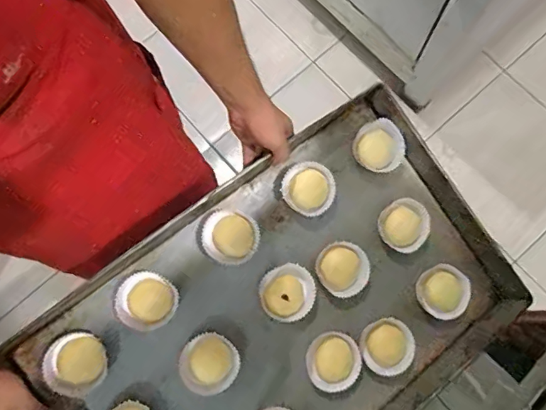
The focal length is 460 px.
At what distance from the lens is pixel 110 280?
647 mm

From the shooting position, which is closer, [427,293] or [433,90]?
[427,293]

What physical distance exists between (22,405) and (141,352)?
5.89 inches

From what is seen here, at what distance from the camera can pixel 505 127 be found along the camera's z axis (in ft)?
4.605

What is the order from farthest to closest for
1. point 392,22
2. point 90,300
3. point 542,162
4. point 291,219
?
1. point 542,162
2. point 392,22
3. point 291,219
4. point 90,300

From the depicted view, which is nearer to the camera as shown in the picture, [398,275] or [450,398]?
[398,275]

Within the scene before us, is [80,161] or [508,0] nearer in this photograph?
[80,161]

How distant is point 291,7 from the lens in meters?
1.345

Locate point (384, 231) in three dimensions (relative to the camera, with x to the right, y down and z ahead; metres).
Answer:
(0.173, 0.041, 0.707)

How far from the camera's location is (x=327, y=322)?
681mm

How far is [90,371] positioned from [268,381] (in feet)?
0.805

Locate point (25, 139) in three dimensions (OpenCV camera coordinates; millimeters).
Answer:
(-370, -98, 685)

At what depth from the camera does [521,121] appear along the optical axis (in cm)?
136.6

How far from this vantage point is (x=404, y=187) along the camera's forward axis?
734 mm

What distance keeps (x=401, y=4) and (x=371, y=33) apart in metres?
0.160

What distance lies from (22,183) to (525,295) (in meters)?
0.781

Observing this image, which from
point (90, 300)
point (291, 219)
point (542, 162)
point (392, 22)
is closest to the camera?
point (90, 300)

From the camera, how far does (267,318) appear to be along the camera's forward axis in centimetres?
67.5

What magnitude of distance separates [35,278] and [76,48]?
0.830 meters

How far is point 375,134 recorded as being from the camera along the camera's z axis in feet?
2.315

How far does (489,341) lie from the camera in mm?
677

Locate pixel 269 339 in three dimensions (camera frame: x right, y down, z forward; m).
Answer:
(-0.005, 0.196, 0.669)
